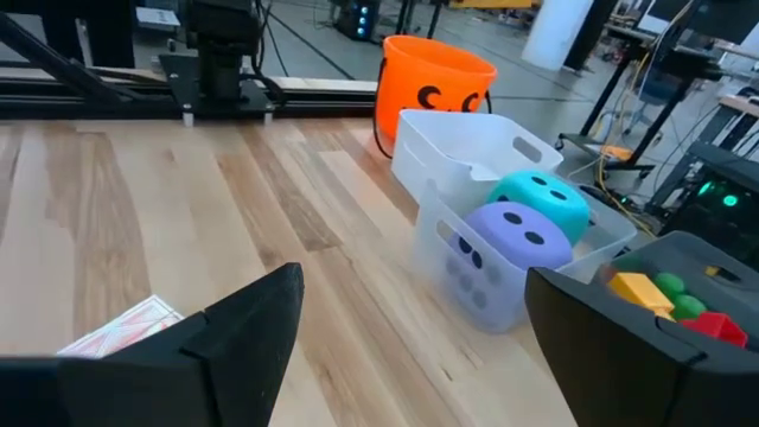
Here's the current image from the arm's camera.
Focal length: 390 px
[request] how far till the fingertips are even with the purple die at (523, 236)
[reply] 19.7 cm.
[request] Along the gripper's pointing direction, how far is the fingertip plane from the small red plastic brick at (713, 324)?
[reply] 17.6 cm.
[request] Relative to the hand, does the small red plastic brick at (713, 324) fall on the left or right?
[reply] Right.
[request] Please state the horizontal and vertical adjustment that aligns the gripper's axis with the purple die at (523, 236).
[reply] 10.7 cm to the right, 7.3 cm down.
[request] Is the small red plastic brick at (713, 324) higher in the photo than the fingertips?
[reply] No.
